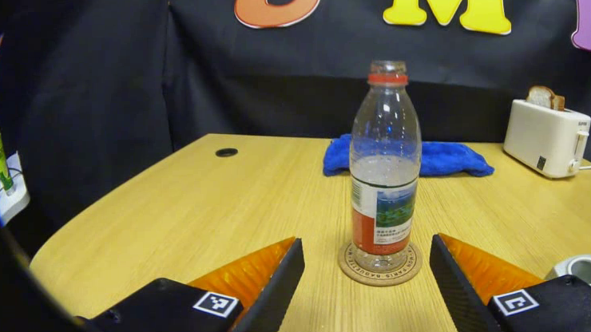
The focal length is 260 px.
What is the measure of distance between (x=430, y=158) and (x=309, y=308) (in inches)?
14.50

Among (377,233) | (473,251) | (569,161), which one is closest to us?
(473,251)

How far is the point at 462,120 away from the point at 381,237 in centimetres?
50.5

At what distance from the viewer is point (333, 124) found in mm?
636

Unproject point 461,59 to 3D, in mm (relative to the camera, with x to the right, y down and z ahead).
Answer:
(379, -288, 458)

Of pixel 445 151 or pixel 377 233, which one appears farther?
pixel 445 151

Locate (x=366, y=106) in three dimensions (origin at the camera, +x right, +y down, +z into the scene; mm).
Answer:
(51, -50, 178)

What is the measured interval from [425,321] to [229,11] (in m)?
0.822

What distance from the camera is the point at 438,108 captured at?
0.524m

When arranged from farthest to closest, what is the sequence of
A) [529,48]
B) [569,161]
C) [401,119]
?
[529,48]
[569,161]
[401,119]

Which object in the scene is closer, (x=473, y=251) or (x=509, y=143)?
(x=473, y=251)

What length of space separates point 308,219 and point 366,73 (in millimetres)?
422

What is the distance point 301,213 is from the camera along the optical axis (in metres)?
0.346

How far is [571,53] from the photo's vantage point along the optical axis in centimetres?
30.8

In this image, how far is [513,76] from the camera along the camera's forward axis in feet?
1.390

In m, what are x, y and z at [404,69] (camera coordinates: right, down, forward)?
(0.077, -0.080, 0.162)

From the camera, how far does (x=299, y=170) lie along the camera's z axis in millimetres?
478

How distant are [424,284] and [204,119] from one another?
735mm

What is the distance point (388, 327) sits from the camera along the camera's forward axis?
163 millimetres

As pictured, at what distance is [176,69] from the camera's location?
2.249ft

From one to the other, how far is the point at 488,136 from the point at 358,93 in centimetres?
37.2

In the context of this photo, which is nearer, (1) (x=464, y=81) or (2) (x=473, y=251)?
(2) (x=473, y=251)

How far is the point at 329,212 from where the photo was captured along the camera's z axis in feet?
1.124
